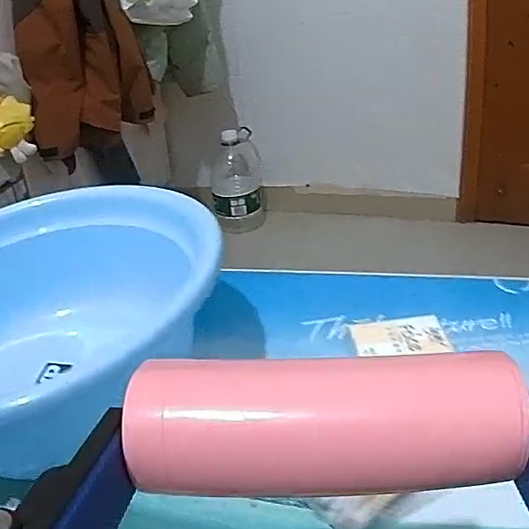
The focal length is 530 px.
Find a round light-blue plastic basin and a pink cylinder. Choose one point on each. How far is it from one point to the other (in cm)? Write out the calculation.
Round light-blue plastic basin: pixel (6, 336), depth ≈ 36.6 cm
Pink cylinder: pixel (336, 425), depth ≈ 10.1 cm
Offset in the image plane ≈ 26.1 cm
Depth offset = 36.6 - 10.1 = 26.5 cm
Straight-line distance = sqrt(offset in the image plane^2 + depth offset^2) = sqrt(26.1^2 + 26.5^2) = 37.2 cm
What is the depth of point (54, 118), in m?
1.005
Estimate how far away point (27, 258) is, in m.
0.378
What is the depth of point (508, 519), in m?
0.239
